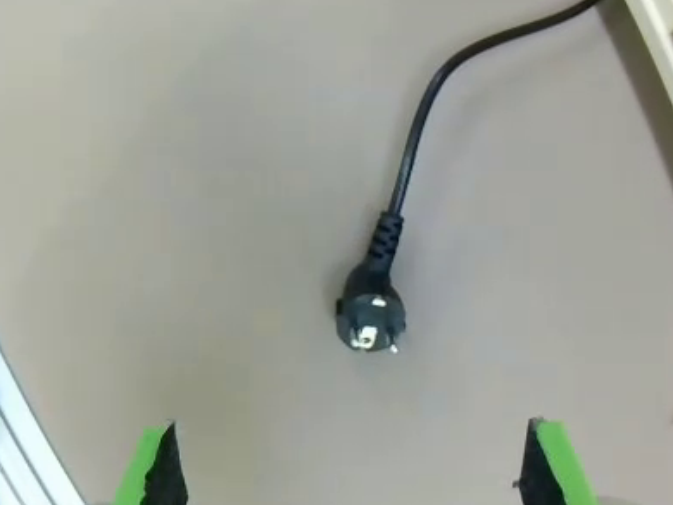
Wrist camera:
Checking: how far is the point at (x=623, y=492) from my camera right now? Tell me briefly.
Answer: The point at (x=623, y=492) has a depth from the camera of 358 mm.
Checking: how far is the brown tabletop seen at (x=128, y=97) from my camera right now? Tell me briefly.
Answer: The brown tabletop seen at (x=128, y=97) has a depth from the camera of 324 mm.
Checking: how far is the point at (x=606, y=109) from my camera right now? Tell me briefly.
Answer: The point at (x=606, y=109) has a depth from the camera of 342 mm.
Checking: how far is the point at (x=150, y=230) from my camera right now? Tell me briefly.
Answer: The point at (x=150, y=230) has a depth from the camera of 329 mm.
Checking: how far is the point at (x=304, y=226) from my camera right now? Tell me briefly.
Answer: The point at (x=304, y=226) has a depth from the camera of 335 mm.
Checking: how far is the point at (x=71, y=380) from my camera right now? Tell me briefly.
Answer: The point at (x=71, y=380) has a depth from the camera of 329 mm.
